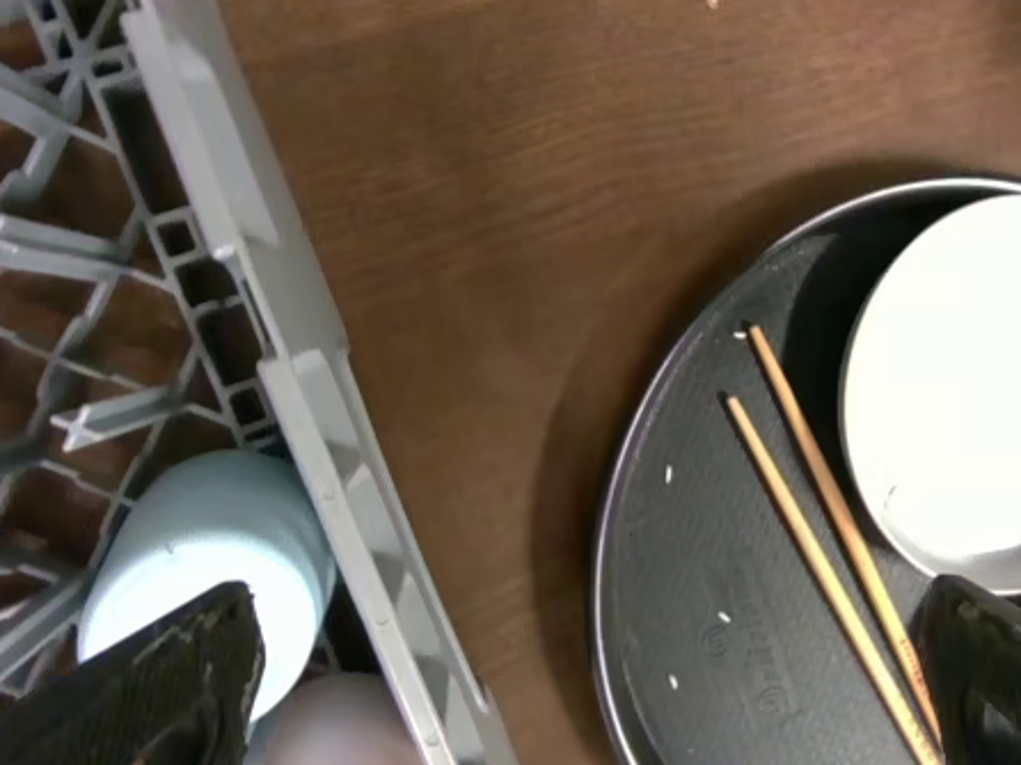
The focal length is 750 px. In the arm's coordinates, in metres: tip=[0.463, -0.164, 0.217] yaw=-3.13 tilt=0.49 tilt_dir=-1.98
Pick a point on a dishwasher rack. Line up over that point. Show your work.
Dishwasher rack: pixel (124, 95)
Where the gripper would land: (480, 429)
Offset right in the picture ≈ -0.134 m
Offset up in the picture ≈ 0.127 m
Picture right, in the arm's axes = (cos(yaw), sin(yaw)) = (cos(-3.13), sin(-3.13)) = (-1.000, -0.012)
Picture up, in the arm's axes = (-sin(yaw), cos(yaw)) = (0.012, -1.000)
Move = offset right × picture right + offset up × picture up = -0.134 × (-1.000, -0.012) + 0.127 × (0.012, -1.000) = (0.136, -0.125) m
Target = tip + move = (0.463, -0.164) + (0.136, -0.125) = (0.599, -0.289) m
Distance to move = √(0.136² + (-0.125)²) = 0.185 m
Lined up before moving (within 0.02 m)? 0.185 ≥ 0.02, so no
